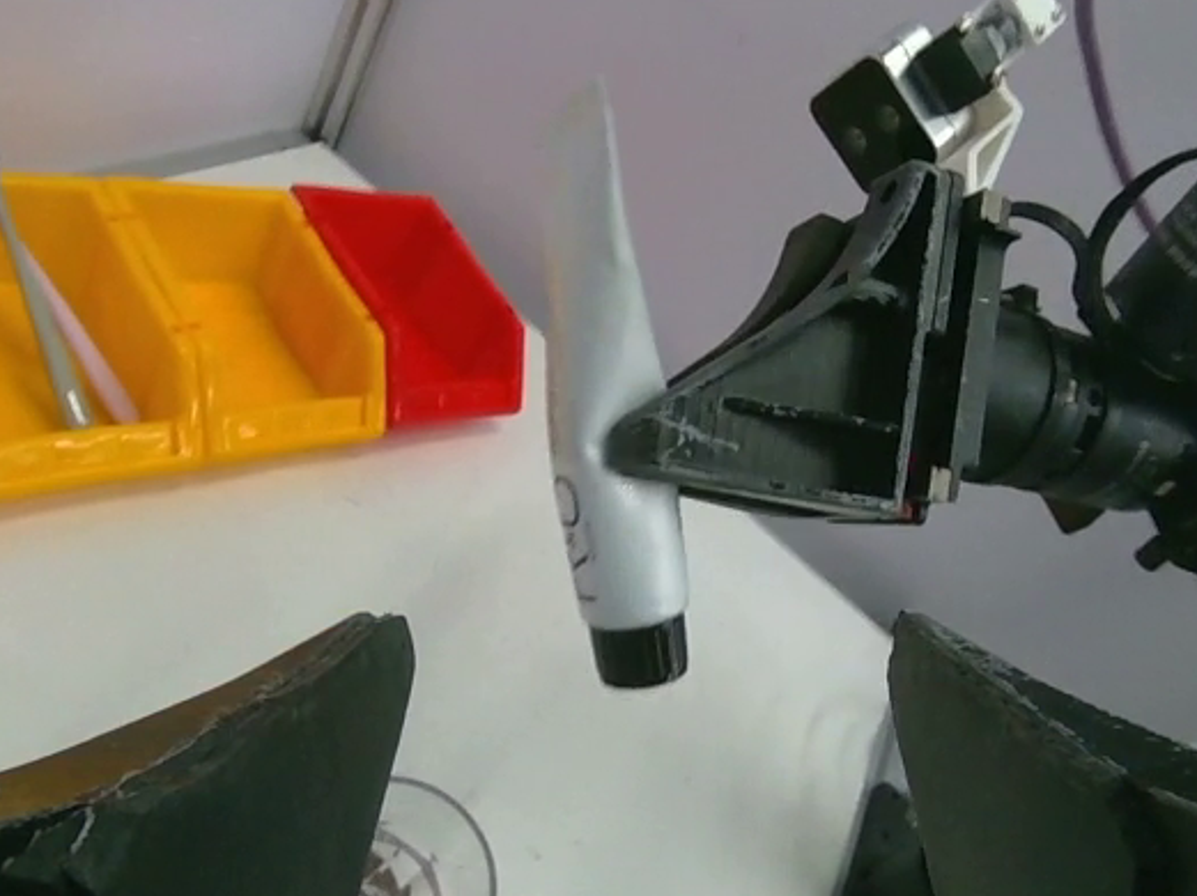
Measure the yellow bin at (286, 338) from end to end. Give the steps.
Real size ≈ 18.6 cm
Edge pixels: (217, 187), (314, 446)
Size in pixels = √((314 - 217)² + (446 - 187)²) = 277 px
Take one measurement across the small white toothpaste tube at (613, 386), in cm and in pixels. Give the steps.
Real size ≈ 3.2 cm
Edge pixels: (548, 394), (665, 380)
Size in pixels = √((665 - 548)² + (394 - 380)²) = 118 px
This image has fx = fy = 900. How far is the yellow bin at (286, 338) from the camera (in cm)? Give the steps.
Distance = focal length × real size / size in pixels = 900 × 18.6 / 277 = 60.4 cm
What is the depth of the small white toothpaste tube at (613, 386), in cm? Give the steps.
Distance = focal length × real size / size in pixels = 900 × 3.2 / 118 = 24.4 cm
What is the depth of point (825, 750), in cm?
69.1
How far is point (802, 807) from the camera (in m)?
0.641
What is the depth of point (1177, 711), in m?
0.800
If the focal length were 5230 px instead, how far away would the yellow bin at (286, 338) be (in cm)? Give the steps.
Distance = focal length × real size / size in pixels = 5230 × 18.6 / 277 = 351.2 cm
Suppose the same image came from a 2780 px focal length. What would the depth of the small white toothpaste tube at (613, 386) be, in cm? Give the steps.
Distance = focal length × real size / size in pixels = 2780 × 3.2 / 118 = 75.4 cm
